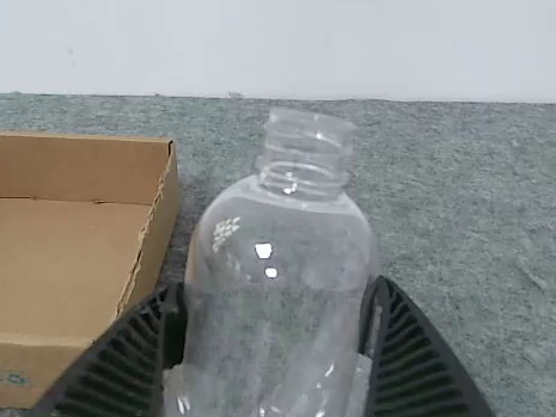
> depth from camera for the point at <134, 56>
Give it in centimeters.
47.1 cm
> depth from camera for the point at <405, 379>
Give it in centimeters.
9.6 cm
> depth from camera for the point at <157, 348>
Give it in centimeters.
10.4 cm
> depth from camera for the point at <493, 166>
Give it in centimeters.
41.7 cm
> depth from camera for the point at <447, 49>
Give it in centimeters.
46.3 cm
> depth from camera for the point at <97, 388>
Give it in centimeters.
9.0 cm
